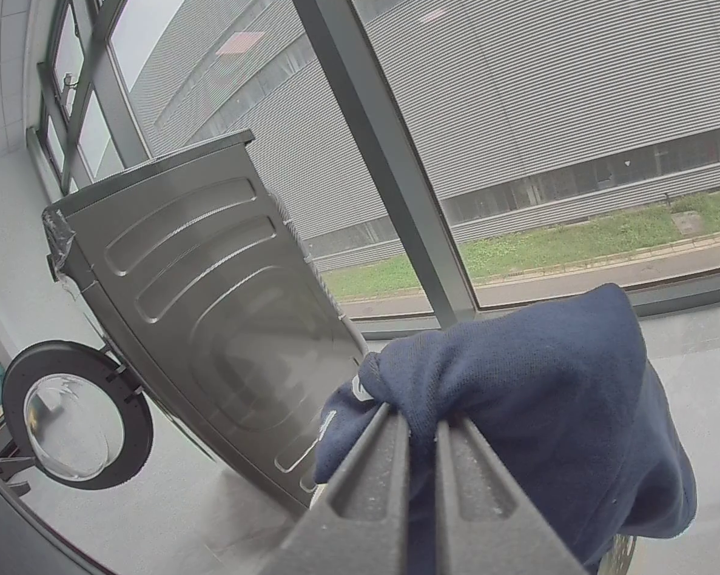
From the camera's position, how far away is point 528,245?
82.2 centimetres

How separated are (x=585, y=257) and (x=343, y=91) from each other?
801mm

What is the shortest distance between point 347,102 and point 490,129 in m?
0.37

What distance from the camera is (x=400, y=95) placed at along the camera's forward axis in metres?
0.74

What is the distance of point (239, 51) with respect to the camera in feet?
2.90

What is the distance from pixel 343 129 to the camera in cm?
86.4

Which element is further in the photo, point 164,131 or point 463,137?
point 164,131

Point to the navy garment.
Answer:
(535, 388)

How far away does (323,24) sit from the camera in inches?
23.02

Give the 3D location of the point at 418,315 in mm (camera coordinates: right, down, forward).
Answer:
(223, 110, 1204)

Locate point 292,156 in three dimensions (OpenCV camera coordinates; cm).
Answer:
(-24.4, -44.5, 103.3)

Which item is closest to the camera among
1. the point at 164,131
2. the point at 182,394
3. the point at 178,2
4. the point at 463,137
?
the point at 182,394

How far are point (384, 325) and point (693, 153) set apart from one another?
1.17 m

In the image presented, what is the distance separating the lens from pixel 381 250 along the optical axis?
42.92 inches

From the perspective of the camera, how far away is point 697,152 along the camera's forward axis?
43.5cm

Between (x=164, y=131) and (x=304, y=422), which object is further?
(x=164, y=131)

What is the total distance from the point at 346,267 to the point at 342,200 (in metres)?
0.30

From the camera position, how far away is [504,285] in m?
0.94
